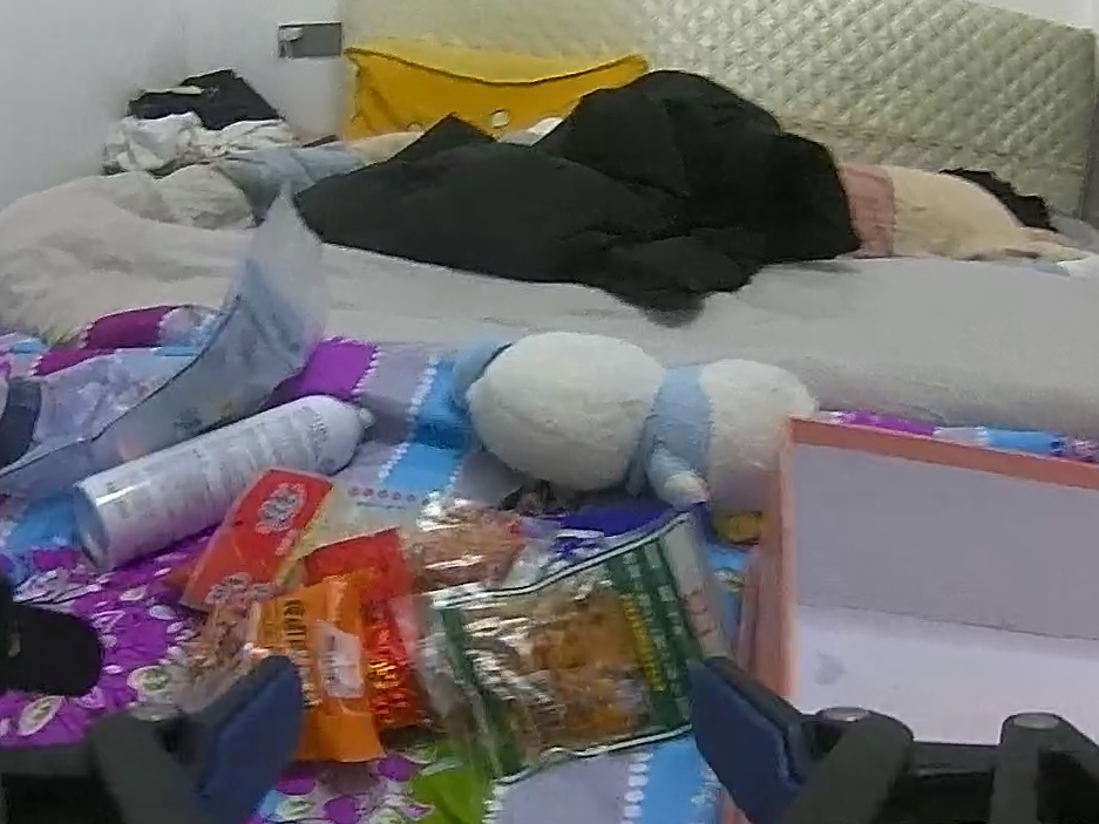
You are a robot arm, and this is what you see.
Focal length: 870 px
On a slide of this picture viewed from its printed side, which way from the orange packet at pixel (309, 626) is the green packet at pixel (570, 662), right or left?
Answer:
Right.
Swinging the camera to the left, is the pink box at pixel (954, 588) lost from view later or earlier than the middle of the current shot?
Answer:
Earlier.
Which side edge, left or right, could the pink box at pixel (954, 588) reach only after the longer sideways trip?
Answer:
Left.
Would swinging the camera left bring the orange packet at pixel (309, 626) closer to the middle of the image?
Answer:
Yes.
